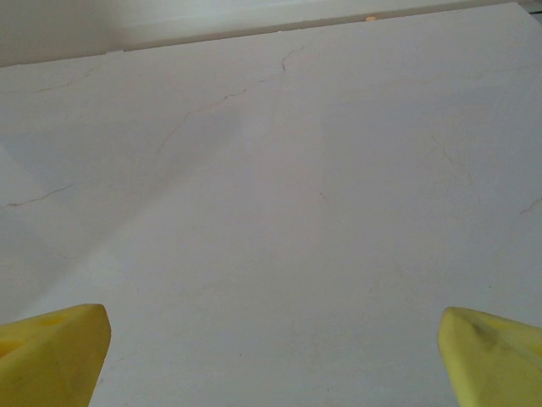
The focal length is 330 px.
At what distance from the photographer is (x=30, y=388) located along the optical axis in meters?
0.066

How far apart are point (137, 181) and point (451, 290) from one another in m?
0.213

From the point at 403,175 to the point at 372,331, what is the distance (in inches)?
4.15

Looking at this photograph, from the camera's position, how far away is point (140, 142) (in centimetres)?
27.5

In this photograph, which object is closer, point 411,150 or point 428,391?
point 428,391

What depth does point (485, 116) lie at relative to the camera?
24.0 cm

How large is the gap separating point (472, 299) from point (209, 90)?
0.266 m

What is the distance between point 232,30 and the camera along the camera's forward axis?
1.336ft

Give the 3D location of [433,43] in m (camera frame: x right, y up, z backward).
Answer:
(0.156, 0.152, -0.314)

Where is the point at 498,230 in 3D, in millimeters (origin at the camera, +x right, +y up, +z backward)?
(126, -15, -181)

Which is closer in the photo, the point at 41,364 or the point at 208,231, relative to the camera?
the point at 41,364

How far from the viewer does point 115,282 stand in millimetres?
192

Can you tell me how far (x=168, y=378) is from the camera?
15.5 cm

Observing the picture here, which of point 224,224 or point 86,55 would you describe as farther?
point 86,55

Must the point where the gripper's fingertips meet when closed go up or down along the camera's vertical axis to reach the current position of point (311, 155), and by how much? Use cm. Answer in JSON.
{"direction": "up", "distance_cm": 6.8}

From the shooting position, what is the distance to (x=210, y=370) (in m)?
0.155

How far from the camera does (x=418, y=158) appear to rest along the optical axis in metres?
0.223

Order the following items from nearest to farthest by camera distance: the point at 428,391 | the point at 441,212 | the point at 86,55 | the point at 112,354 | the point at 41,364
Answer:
the point at 41,364
the point at 428,391
the point at 112,354
the point at 441,212
the point at 86,55

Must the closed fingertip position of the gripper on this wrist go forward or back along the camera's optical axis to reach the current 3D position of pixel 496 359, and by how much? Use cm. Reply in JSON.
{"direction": "back", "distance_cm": 2.2}

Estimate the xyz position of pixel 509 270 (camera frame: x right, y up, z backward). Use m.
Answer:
(0.122, -0.034, -0.167)

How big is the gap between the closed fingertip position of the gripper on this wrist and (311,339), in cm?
7.4

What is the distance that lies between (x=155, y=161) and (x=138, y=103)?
0.302 feet

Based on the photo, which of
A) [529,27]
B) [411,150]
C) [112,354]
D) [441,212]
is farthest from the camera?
[529,27]

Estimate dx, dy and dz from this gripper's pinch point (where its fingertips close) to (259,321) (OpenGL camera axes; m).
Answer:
(-0.006, -0.026, -0.073)

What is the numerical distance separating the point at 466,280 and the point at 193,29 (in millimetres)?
401

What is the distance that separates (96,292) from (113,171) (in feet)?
0.336

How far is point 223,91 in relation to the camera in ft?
1.012
